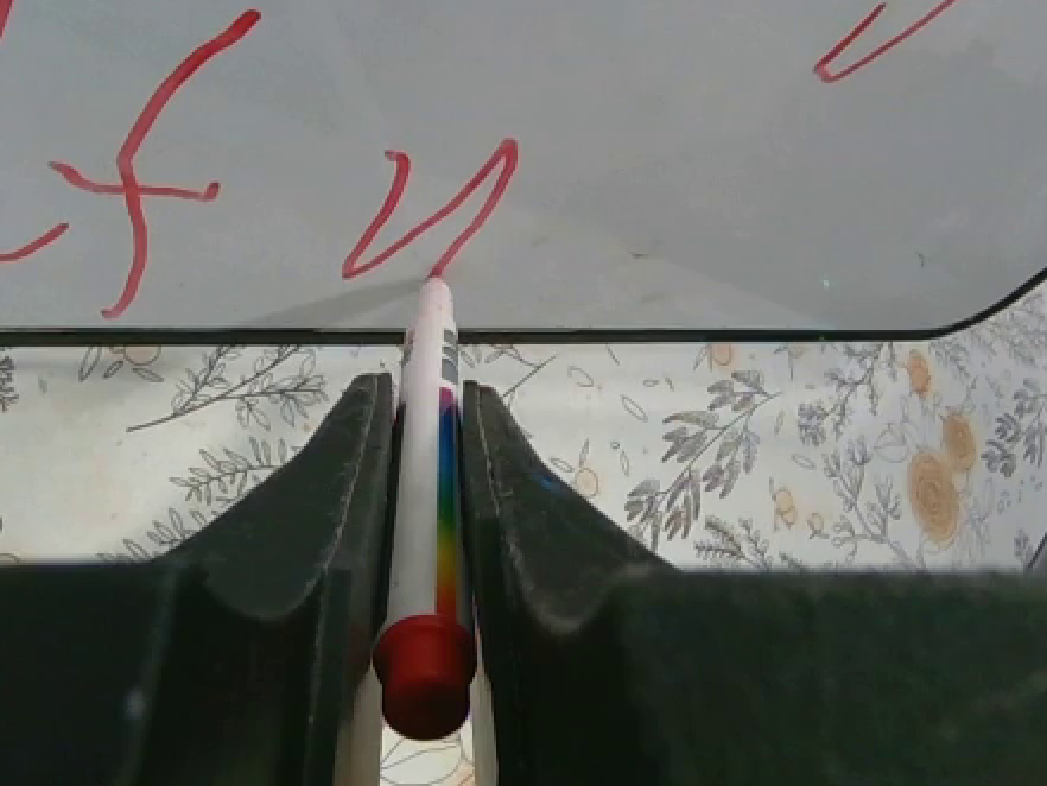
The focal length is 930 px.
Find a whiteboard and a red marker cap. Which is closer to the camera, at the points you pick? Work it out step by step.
Whiteboard: at (722, 8), depth ≈ 15.2 cm
Red marker cap: at (426, 651), depth ≈ 8.5 cm
Compare the depths: 8.5 < 15.2
Closer to the camera: red marker cap
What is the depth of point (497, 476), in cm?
10.1
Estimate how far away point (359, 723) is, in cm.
8.4
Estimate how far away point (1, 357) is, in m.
0.203
